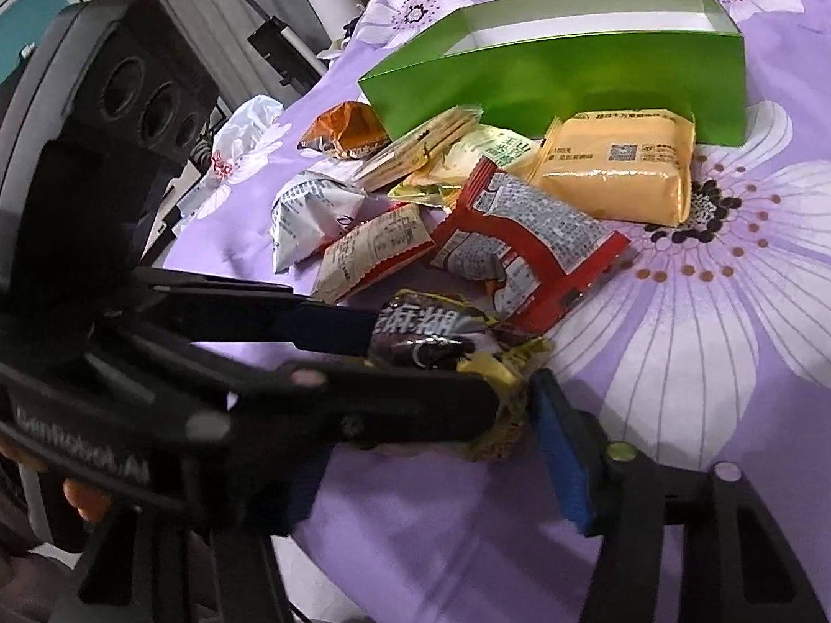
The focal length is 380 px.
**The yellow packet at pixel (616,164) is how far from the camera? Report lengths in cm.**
15.3 cm

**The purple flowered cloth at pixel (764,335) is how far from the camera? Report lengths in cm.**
10.1 cm

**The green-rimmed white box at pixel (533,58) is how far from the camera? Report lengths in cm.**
19.0 cm

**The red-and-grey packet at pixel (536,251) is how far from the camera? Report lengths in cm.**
14.3 cm

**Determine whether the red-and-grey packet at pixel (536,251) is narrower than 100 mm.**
Yes

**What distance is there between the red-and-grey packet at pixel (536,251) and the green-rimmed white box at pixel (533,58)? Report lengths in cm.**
12.8 cm

